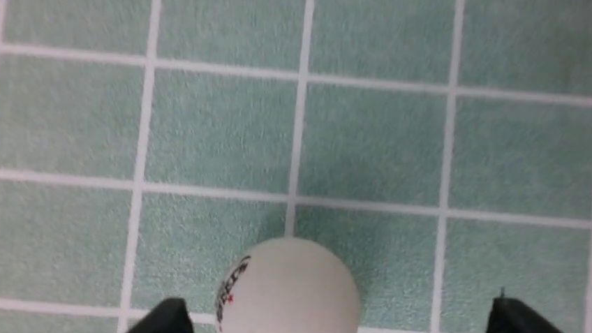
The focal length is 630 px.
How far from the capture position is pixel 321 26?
0.20 metres

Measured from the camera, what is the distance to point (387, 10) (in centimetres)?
20.3

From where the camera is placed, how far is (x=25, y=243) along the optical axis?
0.644 ft

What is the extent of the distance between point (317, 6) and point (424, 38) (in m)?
0.04

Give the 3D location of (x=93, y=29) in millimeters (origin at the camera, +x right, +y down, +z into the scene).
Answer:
(-63, -43, 203)

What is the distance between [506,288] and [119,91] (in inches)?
5.35

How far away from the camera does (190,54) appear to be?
0.663 ft

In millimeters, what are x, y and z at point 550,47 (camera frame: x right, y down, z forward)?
(82, -38, 202)

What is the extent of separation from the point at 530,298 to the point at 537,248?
16 millimetres

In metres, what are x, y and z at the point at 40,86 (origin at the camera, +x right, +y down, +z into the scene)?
(-0.079, -0.025, 0.201)

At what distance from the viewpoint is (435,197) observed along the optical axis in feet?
0.65

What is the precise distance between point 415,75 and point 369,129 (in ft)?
0.07

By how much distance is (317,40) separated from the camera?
202mm

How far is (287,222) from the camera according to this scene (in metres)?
0.20

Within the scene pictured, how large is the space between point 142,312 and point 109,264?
1.8 centimetres

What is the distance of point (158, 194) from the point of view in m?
0.20

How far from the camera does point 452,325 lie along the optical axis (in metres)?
0.19

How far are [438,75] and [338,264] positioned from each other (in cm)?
7.3
